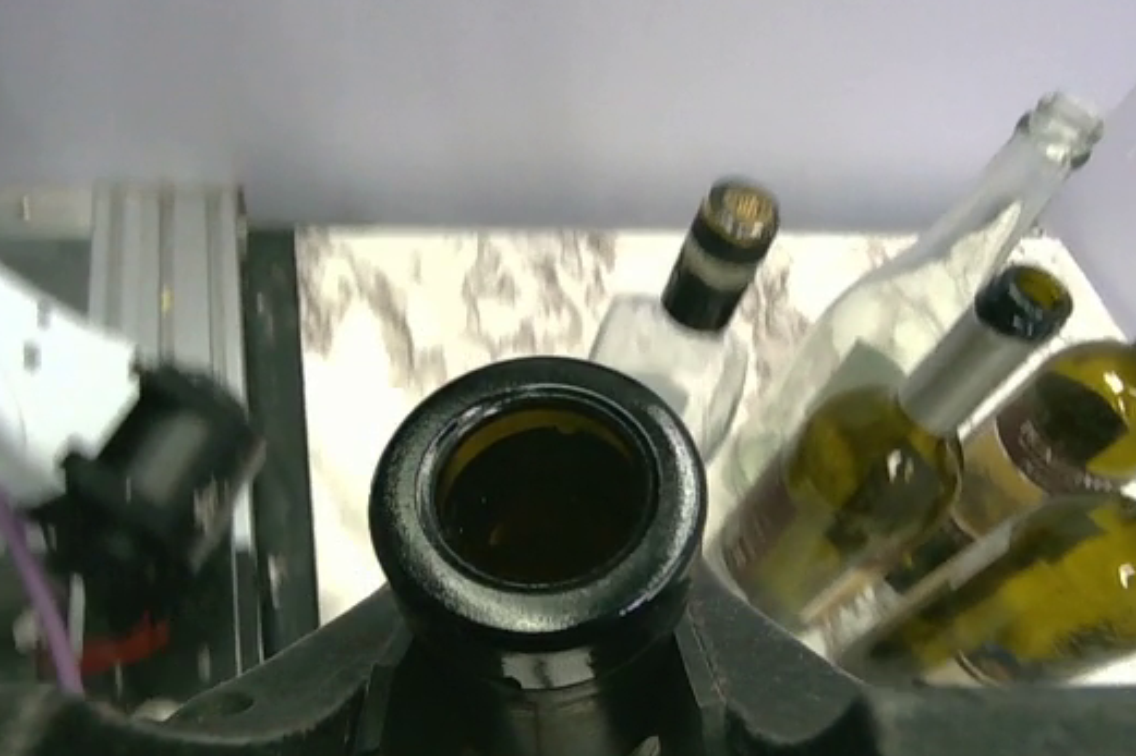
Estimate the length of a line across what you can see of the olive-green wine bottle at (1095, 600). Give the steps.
Physical size ≈ 6.9 cm
Edges: (1051, 499), (1120, 657)
Apparent size = √((1120 − 1051)² + (657 − 499)²) = 172 px
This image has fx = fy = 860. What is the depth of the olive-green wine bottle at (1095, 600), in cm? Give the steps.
Distance from the camera = focal length × physical size / apparent size = 860 × 6.9 / 172 = 34.5 cm
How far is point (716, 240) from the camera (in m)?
0.293
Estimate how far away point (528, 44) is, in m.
0.573
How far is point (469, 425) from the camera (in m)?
0.086
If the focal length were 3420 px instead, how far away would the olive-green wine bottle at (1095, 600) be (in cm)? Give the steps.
Distance from the camera = focal length × physical size / apparent size = 3420 × 6.9 / 172 = 137.2 cm
